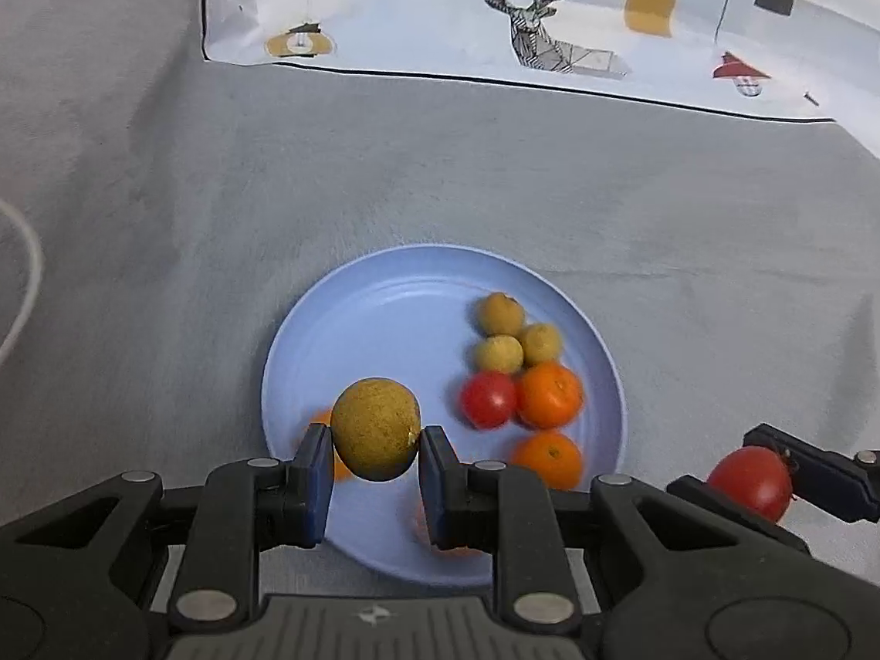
small tomato visible	yes
distance from camera to the light blue plate at 395,316	0.330 m
